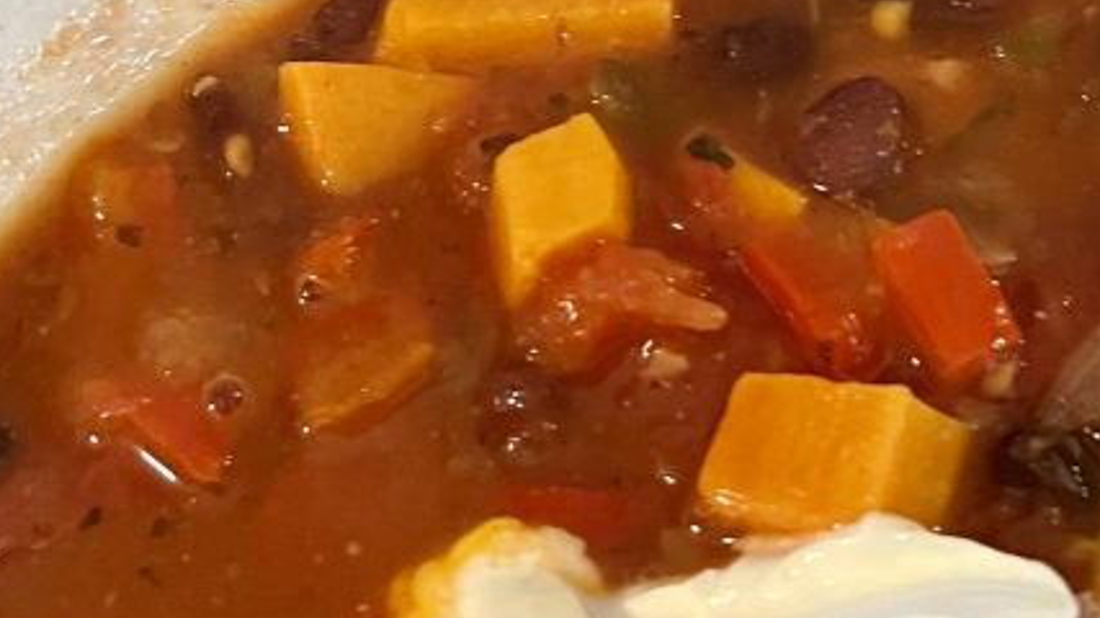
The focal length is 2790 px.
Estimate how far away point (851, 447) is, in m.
0.23
